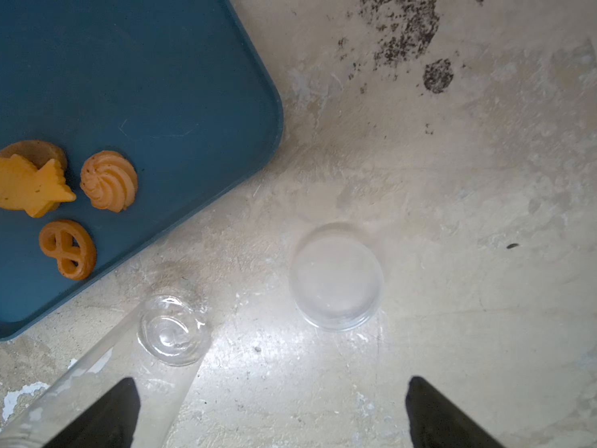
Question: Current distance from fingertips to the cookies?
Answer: roughly 17.4 cm

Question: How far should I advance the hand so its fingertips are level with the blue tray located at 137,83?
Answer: roughly 15.4 cm

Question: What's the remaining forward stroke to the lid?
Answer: roughly 10.3 cm

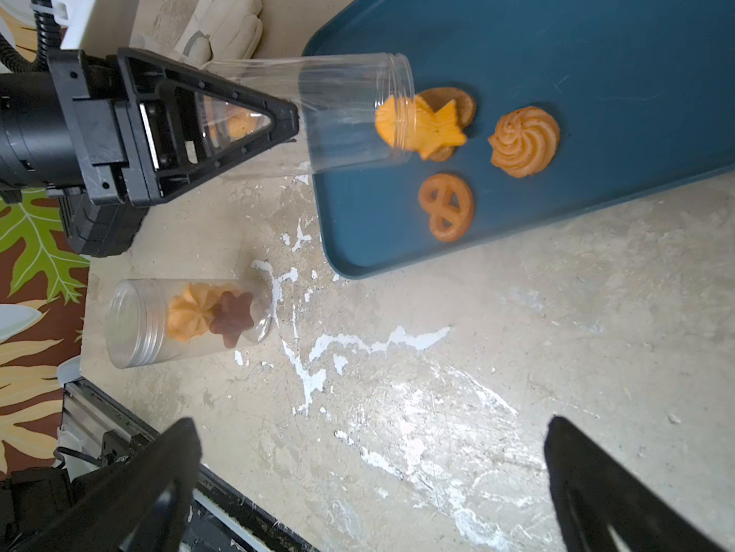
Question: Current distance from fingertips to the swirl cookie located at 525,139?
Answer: roughly 18.8 cm

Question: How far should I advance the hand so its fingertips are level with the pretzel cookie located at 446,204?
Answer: roughly 17.2 cm

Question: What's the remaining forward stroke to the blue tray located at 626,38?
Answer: roughly 16.5 cm

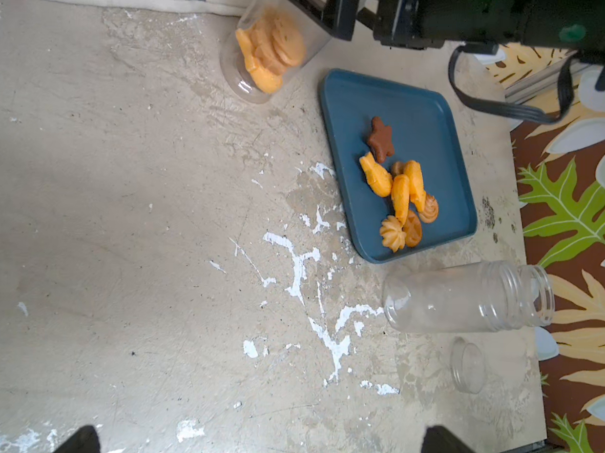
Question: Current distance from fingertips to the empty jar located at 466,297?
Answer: roughly 29.1 cm

